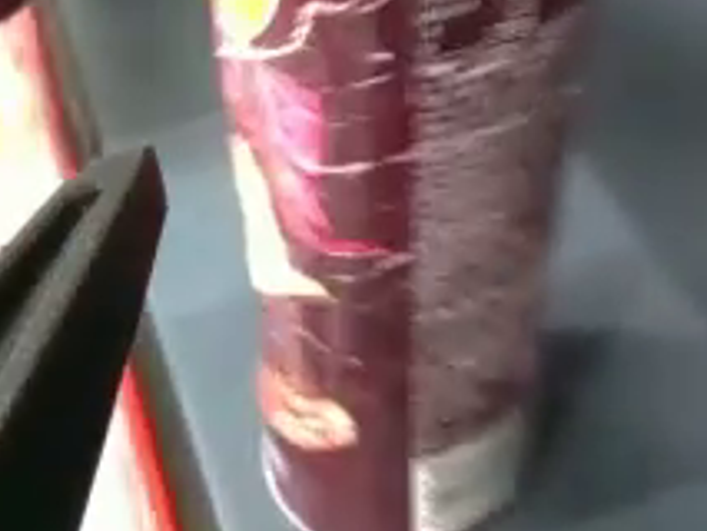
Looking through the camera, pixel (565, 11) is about one hundred fifty-eight millimetres away.
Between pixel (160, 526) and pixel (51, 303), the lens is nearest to pixel (51, 303).
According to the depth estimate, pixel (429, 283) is one hundred eighty-six millimetres from the camera.
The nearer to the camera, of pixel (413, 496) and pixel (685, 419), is pixel (413, 496).
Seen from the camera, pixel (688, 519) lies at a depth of two hundred sixty-two millimetres.
